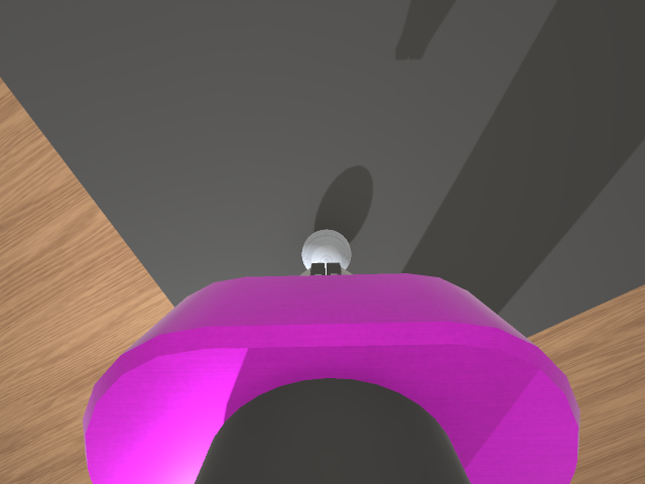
Roughly how far is pixel (486, 204) from the ball @ (326, 249) in the actual scene? Roughly is fine.
approx. 14 cm
Which has the lower depth value, the ball @ (326, 249) or pixel (127, 290)?
the ball @ (326, 249)
Estimate the distance between the camera and pixel (150, 43). Roughly is fine.
approx. 21 cm
Could you check which is nearer to the camera, pixel (138, 320) or pixel (486, 204)?
pixel (486, 204)
is pixel (423, 270) behind pixel (584, 359) depth-wise
Answer yes or no.
no
If I'm looking through this camera, how far away is pixel (498, 20)? Roughly is fine.
approx. 20 cm
Determine the distance from pixel (423, 270) to pixel (498, 20). Roughly is fine.
approx. 20 cm
